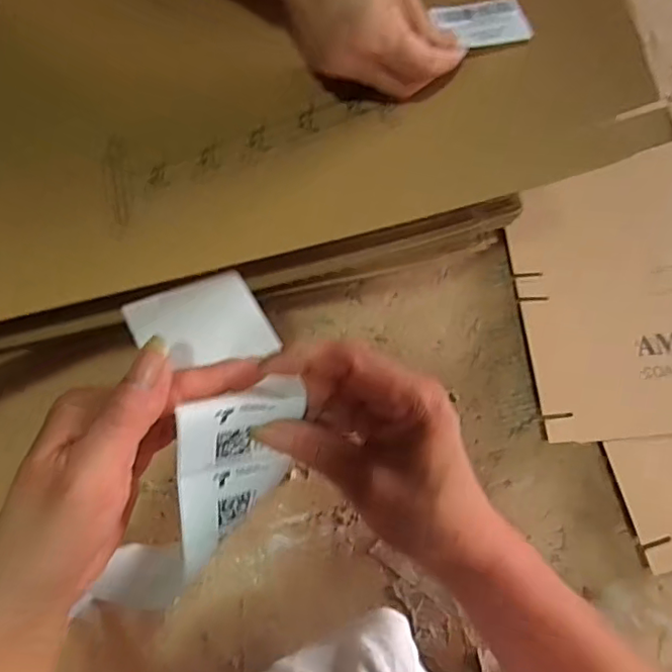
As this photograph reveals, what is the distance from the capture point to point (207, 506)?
11.36 inches

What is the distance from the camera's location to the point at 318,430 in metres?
0.277

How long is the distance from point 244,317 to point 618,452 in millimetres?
442

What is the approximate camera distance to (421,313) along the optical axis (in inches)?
24.75

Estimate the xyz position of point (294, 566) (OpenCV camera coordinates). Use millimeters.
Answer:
(-41, 228, 564)

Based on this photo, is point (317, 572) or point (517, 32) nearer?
point (517, 32)

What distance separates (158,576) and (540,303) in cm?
47.8

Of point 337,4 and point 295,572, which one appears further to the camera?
point 295,572

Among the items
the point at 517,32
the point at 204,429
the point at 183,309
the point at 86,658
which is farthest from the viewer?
the point at 86,658

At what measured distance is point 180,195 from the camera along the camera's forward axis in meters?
0.383

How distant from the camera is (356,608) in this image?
0.553 metres

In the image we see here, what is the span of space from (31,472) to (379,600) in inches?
16.30

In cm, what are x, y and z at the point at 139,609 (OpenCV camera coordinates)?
(-18.8, 26.3, 55.0)

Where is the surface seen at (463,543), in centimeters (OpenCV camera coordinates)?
(6.0, 9.8, 26.7)

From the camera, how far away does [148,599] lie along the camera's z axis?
0.551 meters

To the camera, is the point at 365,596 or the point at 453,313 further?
the point at 453,313

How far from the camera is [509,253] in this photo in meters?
0.623

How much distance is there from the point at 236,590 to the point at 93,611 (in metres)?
0.135

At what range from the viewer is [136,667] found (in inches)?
21.47

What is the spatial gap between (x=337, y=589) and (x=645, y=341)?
16.21 inches

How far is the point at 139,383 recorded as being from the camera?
0.242 meters

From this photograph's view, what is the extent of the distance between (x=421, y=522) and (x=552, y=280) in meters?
0.427

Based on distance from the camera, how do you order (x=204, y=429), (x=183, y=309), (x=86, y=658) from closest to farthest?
1. (x=204, y=429)
2. (x=183, y=309)
3. (x=86, y=658)
